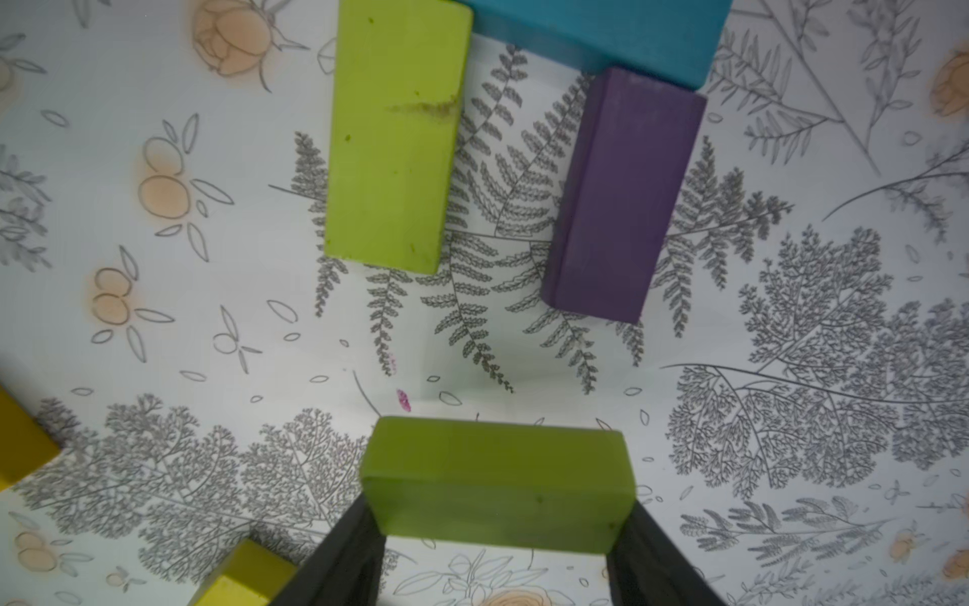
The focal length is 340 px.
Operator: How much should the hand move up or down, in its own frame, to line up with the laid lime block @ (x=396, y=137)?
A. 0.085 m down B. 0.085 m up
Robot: B
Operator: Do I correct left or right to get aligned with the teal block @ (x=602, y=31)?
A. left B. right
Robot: B
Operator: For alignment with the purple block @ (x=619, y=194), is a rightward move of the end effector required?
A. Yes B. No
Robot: A
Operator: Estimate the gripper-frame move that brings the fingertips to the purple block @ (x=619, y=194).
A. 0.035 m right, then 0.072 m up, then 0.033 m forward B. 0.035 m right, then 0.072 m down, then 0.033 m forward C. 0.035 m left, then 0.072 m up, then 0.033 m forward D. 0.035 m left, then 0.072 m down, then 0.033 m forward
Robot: A
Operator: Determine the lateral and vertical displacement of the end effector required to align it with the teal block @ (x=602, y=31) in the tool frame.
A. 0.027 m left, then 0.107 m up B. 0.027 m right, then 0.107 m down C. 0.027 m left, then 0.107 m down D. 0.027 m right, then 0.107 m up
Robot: D
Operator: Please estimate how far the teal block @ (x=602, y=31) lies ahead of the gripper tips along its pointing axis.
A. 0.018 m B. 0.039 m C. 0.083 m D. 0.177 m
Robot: B
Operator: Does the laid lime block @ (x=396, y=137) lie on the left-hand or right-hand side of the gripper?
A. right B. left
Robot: B
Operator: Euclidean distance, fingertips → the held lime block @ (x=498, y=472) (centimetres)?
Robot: 2.7 cm
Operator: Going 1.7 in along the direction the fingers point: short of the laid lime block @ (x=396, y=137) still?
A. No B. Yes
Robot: A
